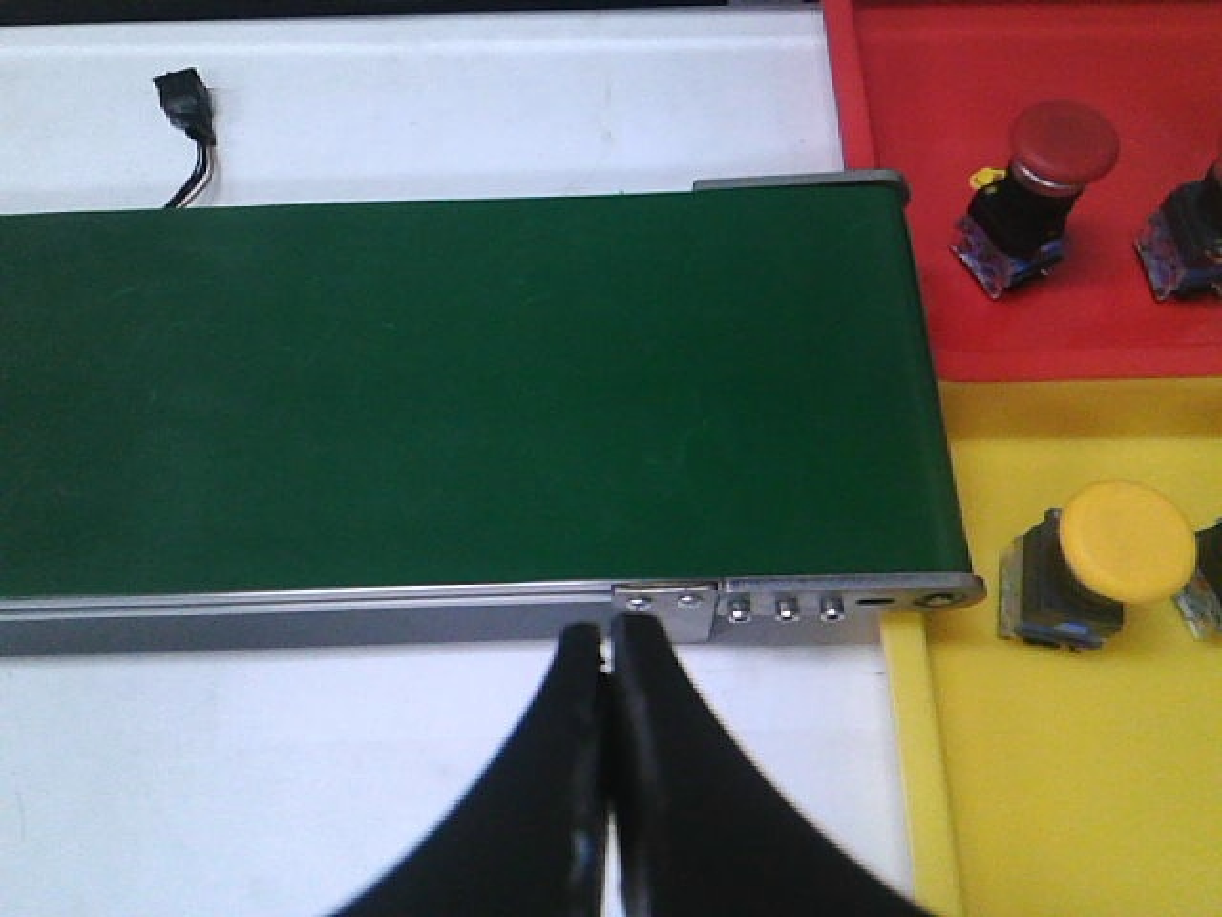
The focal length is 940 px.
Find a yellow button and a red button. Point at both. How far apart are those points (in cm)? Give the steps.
Yellow button: at (1106, 558), depth ≈ 27.9 cm
Red button: at (1041, 170), depth ≈ 34.2 cm
Offset in the image plane ≈ 13.2 cm
Depth offset = 34.2 - 27.9 = 6.3 cm
Total distance = √(offset in the image plane² + depth offset²) = √(13.2² + 6.3²) = 14.6 cm
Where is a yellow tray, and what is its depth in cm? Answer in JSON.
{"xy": [993, 805], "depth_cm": 31.9}
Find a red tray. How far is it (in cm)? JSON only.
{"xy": [917, 115], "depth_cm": 44.9}
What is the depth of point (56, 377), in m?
0.325
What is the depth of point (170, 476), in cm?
30.8
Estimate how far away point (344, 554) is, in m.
0.295
